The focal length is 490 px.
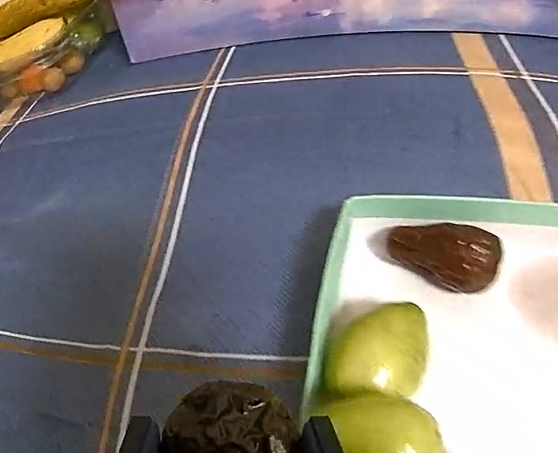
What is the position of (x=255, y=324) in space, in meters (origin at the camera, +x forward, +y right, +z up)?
(0.231, -0.011, -0.047)

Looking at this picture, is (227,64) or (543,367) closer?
(543,367)

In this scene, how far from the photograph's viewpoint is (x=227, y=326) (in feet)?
0.762

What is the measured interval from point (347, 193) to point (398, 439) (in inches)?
6.31

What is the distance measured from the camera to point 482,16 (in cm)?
36.8

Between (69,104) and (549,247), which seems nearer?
(549,247)

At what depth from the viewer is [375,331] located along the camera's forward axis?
0.582 feet

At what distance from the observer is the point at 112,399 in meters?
0.215

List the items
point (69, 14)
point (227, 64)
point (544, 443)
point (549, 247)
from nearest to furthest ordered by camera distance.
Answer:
point (544, 443)
point (549, 247)
point (227, 64)
point (69, 14)

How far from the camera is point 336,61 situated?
1.213 ft

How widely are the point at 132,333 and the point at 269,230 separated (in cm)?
9.1

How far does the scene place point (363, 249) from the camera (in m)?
0.243

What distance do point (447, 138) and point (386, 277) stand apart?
0.357 ft

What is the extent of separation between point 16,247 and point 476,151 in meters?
0.302

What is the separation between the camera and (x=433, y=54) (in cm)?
35.8

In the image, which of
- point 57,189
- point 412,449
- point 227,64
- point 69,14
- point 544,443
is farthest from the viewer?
point 69,14

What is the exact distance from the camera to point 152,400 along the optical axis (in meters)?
0.212

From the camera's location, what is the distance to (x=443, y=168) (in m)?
0.271

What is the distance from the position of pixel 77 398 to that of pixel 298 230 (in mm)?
145

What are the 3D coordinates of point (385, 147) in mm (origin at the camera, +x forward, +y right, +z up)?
(291, 64, 49)

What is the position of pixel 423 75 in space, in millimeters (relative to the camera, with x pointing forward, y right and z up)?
(338, 107, 113)

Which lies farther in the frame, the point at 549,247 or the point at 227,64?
the point at 227,64

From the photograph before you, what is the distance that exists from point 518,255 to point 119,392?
0.692 ft
